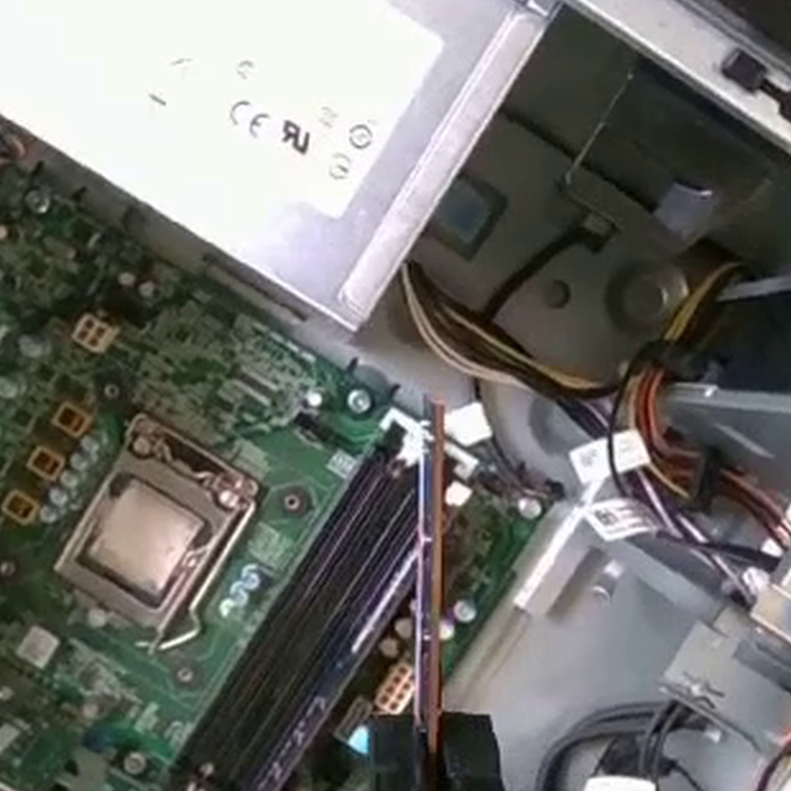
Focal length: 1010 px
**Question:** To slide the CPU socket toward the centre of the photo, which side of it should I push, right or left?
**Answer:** Left

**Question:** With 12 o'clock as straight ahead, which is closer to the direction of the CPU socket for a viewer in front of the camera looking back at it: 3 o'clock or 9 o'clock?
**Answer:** 3 o'clock

